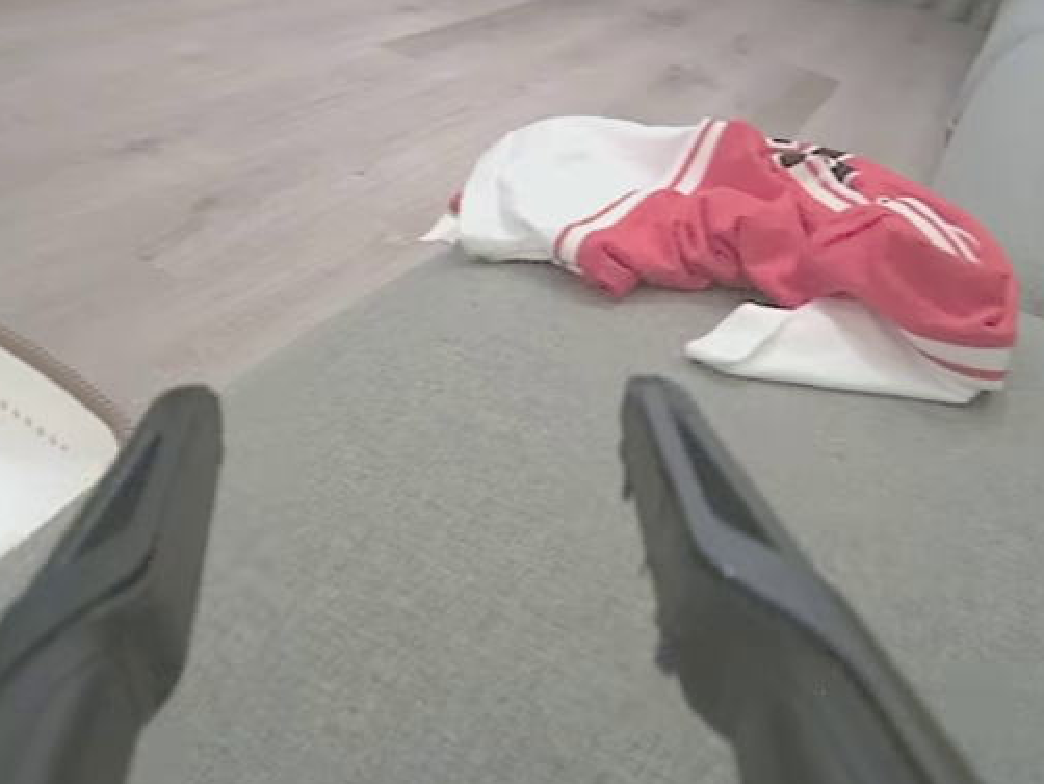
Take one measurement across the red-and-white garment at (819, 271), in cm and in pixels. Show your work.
Physical size ≈ 24.2 cm
Edges: (473, 172), (1015, 328)
Size in pixels = √((1015 - 473)² + (328 - 172)²) = 564 px
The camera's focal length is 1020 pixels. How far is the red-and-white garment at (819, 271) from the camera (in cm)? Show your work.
Depth = focal length × physical size / size in pixels = 1020 × 24.2 / 564 = 43.8 cm
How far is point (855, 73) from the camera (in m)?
2.492
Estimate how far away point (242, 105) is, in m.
1.540
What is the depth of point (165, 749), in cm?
24.0
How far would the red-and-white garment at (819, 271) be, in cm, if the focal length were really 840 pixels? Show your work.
Depth = focal length × physical size / size in pixels = 840 × 24.2 / 564 = 36.0 cm
